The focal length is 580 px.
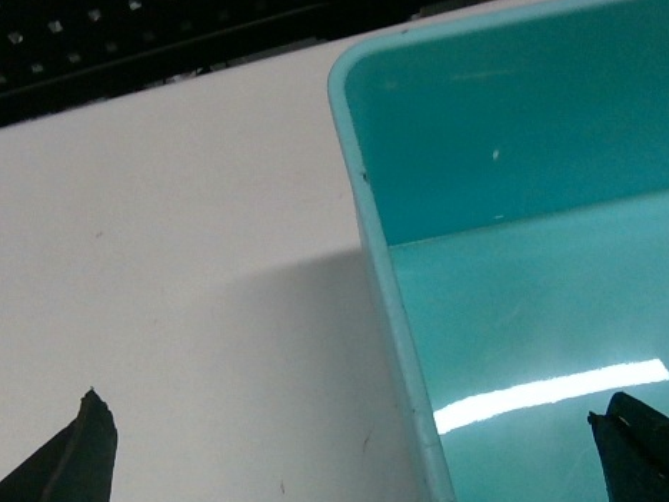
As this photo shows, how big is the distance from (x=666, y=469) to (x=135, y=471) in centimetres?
16.3

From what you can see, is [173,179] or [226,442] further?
[173,179]

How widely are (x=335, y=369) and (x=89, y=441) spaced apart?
12.7 cm

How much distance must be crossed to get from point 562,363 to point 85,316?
0.576ft

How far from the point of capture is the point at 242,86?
30.5cm

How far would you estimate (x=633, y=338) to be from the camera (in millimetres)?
204

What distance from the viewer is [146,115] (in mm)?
293

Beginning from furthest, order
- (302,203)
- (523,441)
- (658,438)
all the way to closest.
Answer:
1. (302,203)
2. (523,441)
3. (658,438)

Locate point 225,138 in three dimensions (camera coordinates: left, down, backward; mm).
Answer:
(50, -52, -268)

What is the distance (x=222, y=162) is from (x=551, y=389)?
0.161 meters

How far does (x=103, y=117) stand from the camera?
0.982 ft

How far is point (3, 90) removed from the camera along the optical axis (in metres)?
0.335

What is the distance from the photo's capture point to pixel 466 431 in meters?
0.188

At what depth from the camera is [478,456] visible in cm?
18.4

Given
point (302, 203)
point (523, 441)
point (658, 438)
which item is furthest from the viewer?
point (302, 203)

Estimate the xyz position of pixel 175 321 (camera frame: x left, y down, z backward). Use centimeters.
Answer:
(6.0, 2.7, -21.5)

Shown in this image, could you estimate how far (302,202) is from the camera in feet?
0.782

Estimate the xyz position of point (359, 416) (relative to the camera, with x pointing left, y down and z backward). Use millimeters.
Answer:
(-8, 57, -195)

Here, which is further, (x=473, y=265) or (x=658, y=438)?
(x=473, y=265)

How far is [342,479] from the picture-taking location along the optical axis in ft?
0.608

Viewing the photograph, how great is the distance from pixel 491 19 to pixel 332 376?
0.123 metres

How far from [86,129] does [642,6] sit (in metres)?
0.249

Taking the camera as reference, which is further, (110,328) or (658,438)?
(110,328)
